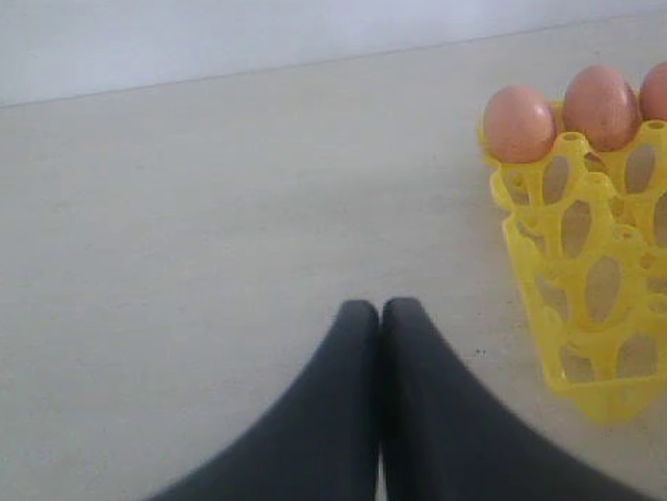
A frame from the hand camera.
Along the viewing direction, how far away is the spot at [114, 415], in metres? That's 0.308 metres.
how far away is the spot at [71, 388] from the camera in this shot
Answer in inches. Roughly 12.7 inches.
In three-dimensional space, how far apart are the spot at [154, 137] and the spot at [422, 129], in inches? 7.3 inches
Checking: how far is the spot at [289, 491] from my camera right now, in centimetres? The spot at [289, 491] sits about 6.4 centimetres away.
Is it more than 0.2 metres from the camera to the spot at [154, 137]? Yep.
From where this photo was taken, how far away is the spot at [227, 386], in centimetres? Somewhere near 30.9 centimetres.
